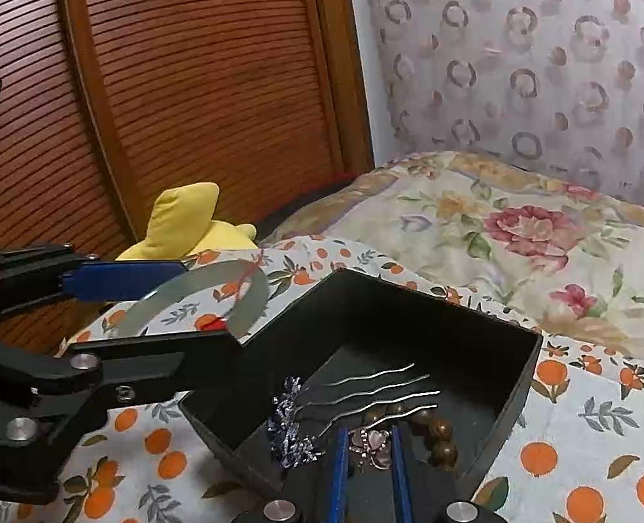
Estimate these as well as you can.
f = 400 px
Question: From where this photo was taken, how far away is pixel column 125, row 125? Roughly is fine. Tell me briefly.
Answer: The camera is separated from pixel column 125, row 125 by 75 cm.

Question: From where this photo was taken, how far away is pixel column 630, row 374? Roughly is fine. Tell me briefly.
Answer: The camera is separated from pixel column 630, row 374 by 43 cm.

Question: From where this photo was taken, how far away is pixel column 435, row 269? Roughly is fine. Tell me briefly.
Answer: The camera is separated from pixel column 435, row 269 by 80 cm.

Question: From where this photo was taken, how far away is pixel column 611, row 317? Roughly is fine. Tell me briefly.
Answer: The camera is separated from pixel column 611, row 317 by 58 cm.

